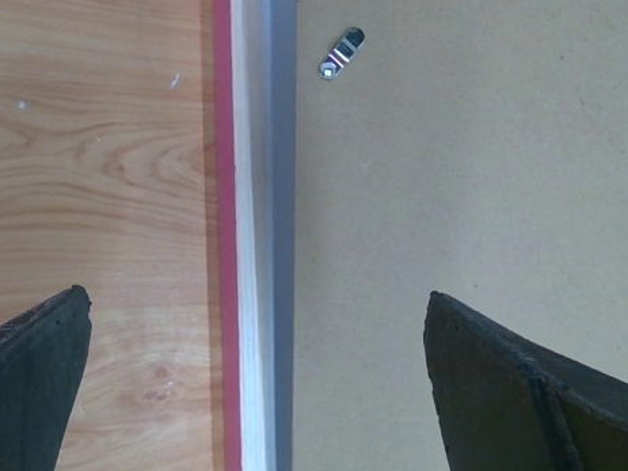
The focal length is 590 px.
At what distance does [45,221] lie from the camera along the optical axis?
0.745 feet

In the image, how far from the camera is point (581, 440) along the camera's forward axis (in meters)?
0.082

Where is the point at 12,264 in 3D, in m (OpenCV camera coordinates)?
(-0.119, 0.011, 0.222)

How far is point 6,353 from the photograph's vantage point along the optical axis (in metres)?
0.096

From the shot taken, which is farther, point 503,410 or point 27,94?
point 27,94

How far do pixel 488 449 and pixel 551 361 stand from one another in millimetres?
20

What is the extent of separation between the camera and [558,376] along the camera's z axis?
97mm

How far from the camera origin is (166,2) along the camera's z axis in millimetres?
246

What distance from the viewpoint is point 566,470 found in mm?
86

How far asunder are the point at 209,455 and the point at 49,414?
6.77 inches

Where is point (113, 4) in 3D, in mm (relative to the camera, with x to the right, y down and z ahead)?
(-83, -95, 234)

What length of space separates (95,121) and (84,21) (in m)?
0.040

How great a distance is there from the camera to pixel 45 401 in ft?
0.372

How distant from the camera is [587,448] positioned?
0.080 m

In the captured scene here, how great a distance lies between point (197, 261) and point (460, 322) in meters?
0.159

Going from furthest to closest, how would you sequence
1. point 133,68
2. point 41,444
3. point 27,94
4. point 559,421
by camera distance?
point 133,68 > point 27,94 > point 41,444 > point 559,421

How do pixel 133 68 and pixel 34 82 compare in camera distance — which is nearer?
pixel 34 82

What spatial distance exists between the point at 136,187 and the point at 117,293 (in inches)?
1.81

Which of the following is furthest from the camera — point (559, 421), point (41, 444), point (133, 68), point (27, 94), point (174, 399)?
point (174, 399)

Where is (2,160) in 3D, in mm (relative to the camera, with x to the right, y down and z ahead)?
(-121, -29, 217)

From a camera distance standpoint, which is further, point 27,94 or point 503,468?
point 27,94

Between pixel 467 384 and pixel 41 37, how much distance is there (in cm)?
20.1

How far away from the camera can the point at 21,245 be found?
0.223 m
